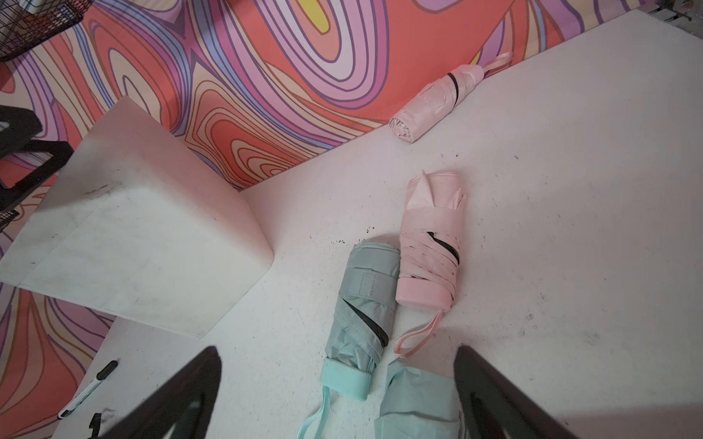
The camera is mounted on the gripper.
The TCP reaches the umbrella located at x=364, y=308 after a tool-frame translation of 26 millimetres to the right, 114 millimetres down and 138 millimetres forward.
